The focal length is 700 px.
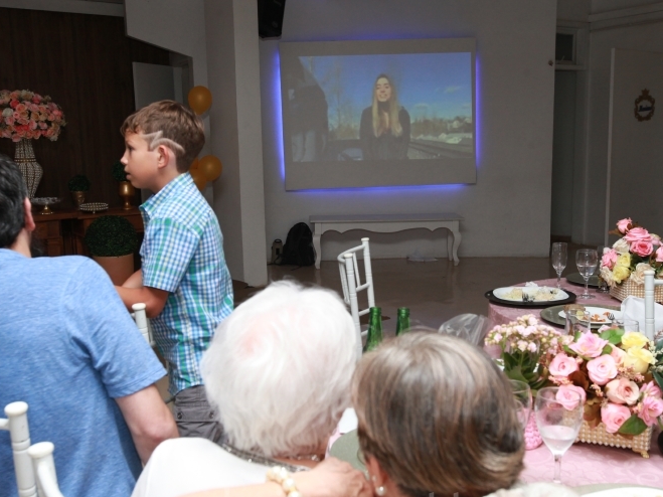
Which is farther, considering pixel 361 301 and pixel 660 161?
pixel 660 161

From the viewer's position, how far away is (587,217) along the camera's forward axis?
8.37 meters

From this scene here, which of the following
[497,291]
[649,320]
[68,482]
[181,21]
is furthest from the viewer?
[181,21]

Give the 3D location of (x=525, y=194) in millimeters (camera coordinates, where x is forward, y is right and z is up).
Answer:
(7999, 2242, 620)

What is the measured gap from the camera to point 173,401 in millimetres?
2034

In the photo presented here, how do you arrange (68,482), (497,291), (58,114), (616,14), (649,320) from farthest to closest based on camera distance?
1. (616,14)
2. (58,114)
3. (497,291)
4. (649,320)
5. (68,482)

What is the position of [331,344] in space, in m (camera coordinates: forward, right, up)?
(1.00, 0.00, -0.14)

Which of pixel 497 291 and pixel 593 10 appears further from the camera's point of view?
pixel 593 10

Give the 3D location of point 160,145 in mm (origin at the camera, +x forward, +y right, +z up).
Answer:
(2013, -490, 295)

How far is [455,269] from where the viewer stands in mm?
7355

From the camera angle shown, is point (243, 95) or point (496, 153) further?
point (496, 153)

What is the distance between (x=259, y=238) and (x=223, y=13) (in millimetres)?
2071

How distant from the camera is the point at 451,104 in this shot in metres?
7.84

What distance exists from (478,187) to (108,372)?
23.3 ft

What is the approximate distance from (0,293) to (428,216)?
6657mm

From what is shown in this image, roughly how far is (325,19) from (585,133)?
3.41 m

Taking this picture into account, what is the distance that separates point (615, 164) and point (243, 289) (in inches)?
165

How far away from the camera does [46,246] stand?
17.3ft

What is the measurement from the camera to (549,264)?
24.6 feet

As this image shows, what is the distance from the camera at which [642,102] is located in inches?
300

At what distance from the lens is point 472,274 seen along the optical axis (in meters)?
7.06

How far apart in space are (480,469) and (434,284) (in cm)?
583

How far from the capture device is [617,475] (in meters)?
1.35
